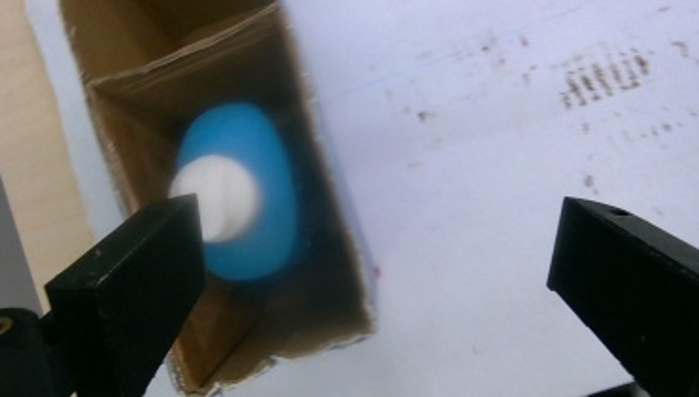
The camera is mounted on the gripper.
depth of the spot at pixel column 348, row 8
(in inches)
13.6

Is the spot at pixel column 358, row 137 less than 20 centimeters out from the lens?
No

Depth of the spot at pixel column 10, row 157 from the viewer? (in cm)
37.9

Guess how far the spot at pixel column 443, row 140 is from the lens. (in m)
0.340

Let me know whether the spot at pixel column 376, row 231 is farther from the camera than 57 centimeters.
No

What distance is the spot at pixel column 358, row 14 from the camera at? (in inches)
13.6

